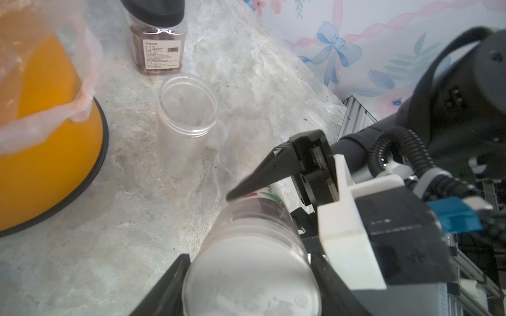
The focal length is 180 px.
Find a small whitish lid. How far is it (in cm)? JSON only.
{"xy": [248, 277], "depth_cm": 7.8}
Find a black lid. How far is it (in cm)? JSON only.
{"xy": [162, 13], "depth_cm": 24.0}
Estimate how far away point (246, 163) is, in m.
0.360
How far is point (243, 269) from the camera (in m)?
0.078
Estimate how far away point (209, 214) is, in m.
0.303
